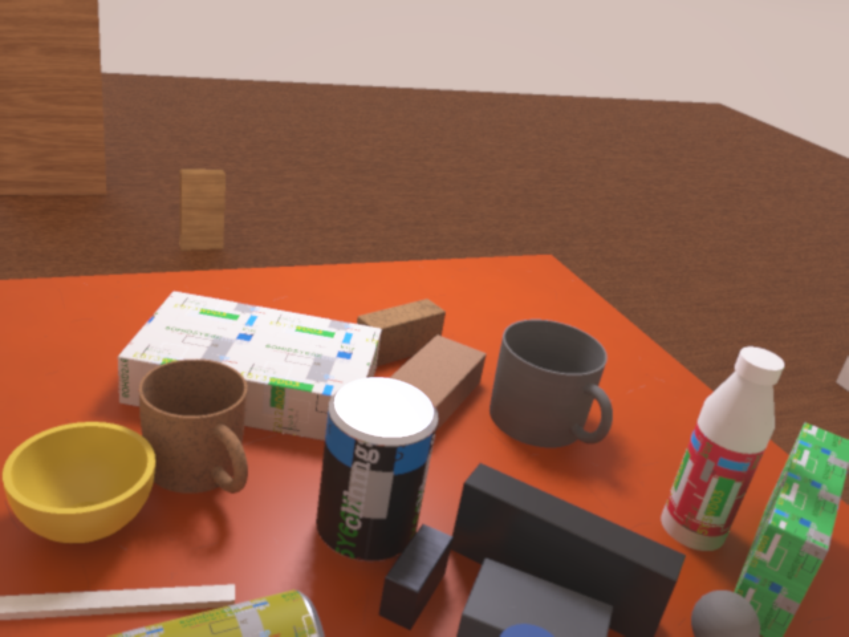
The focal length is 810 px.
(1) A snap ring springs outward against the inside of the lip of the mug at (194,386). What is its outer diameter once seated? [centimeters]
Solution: 7.2cm.
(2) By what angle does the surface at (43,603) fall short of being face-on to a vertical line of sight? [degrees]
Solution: 1°.
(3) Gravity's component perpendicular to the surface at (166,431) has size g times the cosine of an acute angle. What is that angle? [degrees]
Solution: 89°.
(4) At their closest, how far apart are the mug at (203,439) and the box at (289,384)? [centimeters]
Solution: 1.8cm.
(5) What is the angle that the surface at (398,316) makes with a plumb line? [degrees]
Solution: 88°.
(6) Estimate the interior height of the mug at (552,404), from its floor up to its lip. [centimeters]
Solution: 7.4cm.
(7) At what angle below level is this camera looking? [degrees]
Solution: 28°.
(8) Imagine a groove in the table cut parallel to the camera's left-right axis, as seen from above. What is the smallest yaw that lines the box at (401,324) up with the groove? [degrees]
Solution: 39°.
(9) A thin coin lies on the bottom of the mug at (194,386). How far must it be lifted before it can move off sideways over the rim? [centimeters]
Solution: 6.7cm.
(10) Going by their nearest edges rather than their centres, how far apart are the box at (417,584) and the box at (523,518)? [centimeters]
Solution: 2.3cm.
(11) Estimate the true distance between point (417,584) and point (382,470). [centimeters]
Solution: 7.4cm.
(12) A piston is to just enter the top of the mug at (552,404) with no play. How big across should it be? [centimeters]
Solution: 9.0cm.
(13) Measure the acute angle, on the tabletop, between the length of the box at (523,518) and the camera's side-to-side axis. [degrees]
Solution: 28°.
